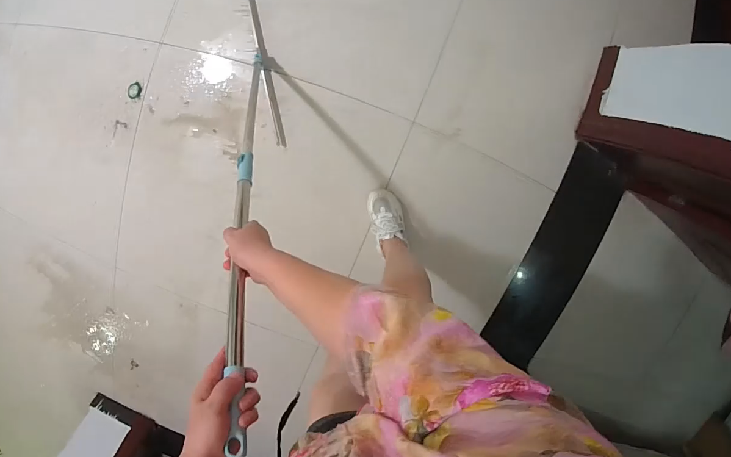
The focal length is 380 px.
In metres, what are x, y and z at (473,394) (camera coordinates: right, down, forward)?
(0.064, 0.093, 0.192)

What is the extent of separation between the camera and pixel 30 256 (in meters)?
1.090

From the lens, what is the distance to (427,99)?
999 mm

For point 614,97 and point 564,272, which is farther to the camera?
point 564,272

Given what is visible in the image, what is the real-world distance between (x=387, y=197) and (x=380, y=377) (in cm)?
82.2

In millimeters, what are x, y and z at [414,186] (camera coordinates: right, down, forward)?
(142, -121, 1072)

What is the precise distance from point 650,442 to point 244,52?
244.6 cm

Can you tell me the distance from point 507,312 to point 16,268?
2075 mm

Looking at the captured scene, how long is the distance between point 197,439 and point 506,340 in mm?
1172

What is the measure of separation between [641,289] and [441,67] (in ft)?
3.844

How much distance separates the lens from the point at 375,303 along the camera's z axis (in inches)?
12.35

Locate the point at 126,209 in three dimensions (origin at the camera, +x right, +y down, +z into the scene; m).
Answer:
(-0.800, -0.076, 1.073)

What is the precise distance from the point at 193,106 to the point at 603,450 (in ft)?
3.834

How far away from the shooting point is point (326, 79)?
0.983 meters

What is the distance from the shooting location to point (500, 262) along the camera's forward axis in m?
1.143

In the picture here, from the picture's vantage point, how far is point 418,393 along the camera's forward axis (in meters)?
0.209

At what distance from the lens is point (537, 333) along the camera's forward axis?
48.34 inches

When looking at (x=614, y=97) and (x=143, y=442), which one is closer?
(x=614, y=97)

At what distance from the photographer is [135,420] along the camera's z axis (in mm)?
1328

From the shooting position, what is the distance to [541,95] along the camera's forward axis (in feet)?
3.210
